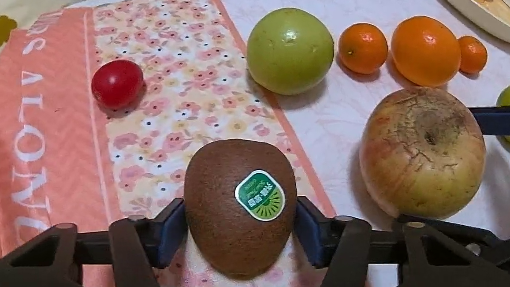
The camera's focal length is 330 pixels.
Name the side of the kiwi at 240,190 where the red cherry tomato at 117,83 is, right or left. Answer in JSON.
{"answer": "left"}
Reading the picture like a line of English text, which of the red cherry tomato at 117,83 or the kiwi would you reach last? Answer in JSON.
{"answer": "the kiwi"}
